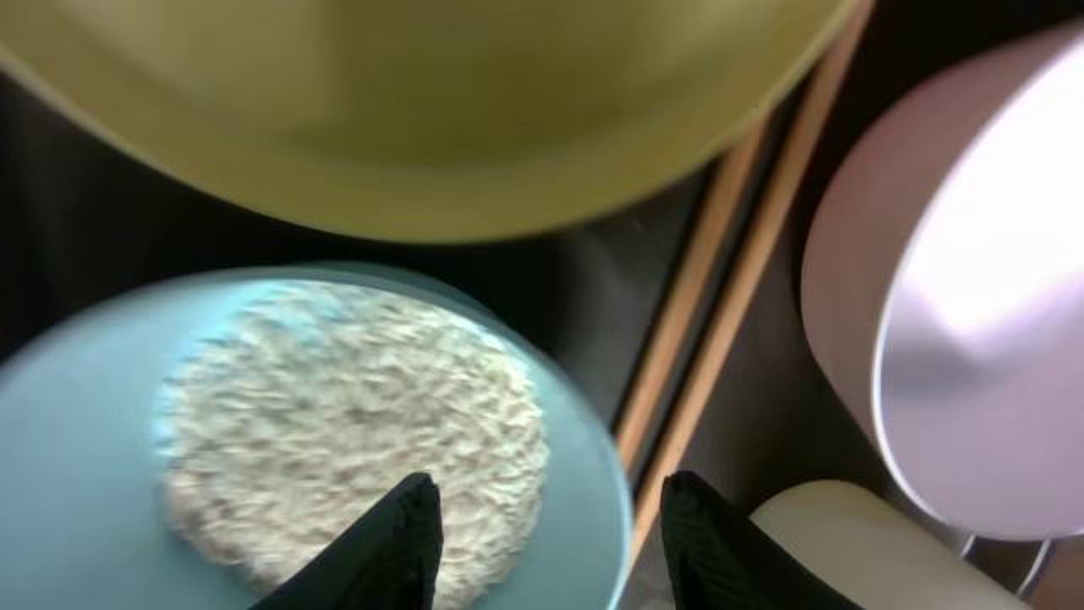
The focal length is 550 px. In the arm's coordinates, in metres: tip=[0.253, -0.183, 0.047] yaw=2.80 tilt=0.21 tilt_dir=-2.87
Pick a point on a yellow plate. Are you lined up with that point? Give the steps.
Yellow plate: pixel (390, 119)
Where the gripper would land: (511, 382)
Gap right in the image ~ -0.026 m
Gap up in the image ~ 0.062 m
Image right, in the arm's axes = (cos(yaw), sin(yaw)) = (cos(2.80), sin(2.80)) = (-0.942, 0.335)
Image up, in the arm's axes = (-sin(yaw), cos(yaw)) = (-0.335, -0.942)
Move = gap right * image right + gap up * image up = -0.026 * (-0.942, 0.335) + 0.062 * (-0.335, -0.942) = (0.004, -0.067) m
Goal = tip + move = (0.253, -0.183) + (0.004, -0.067) = (0.257, -0.250) m
Length of the move = sqrt(0.004**2 + (-0.067)**2) = 0.067 m
Lined up (within 0.02 m)? 0.067 >= 0.02, so no
